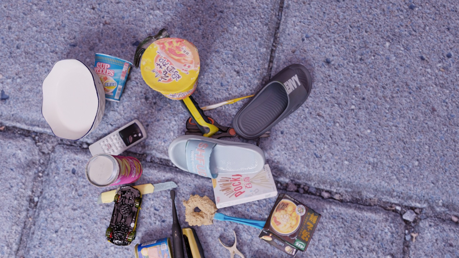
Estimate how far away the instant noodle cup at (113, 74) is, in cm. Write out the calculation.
Opposite edges: (120, 58), (106, 99)
Physical size across the view ≈ 11.2 cm
Size in the image = sqrt((120 - 106)^2 + (99 - 58)^2) = 43 px
Focal length ≈ 330 px
Depth = focal length * physical size / size in the image = 330 * 11.2 / 43 = 86.0 cm
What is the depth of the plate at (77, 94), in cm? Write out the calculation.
Opposite edges: (73, 58), (73, 140)
Physical size across the view ≈ 20.5 cm
Size in the image = 140 - 58 = 82 px
Depth = focal length * physical size / size in the image = 330 * 20.5 / 82 = 82.5 cm
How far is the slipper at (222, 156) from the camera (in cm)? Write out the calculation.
Opposite edges: (168, 151), (264, 166)
Physical size across the view ≈ 24.3 cm
Size in the image = sqrt((264 - 168)^2 + (166 - 151)^2) = 97 px
Depth = focal length * physical size / size in the image = 330 * 24.3 / 97 = 82.7 cm
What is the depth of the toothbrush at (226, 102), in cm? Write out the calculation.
Opposite edges: (201, 109), (253, 95)
Physical size across the view ≈ 14.6 cm
Size in the image = sqrt((253 - 201)^2 + (109 - 95)^2) = 54 px
Depth = focal length * physical size / size in the image = 330 * 14.6 / 54 = 89.2 cm
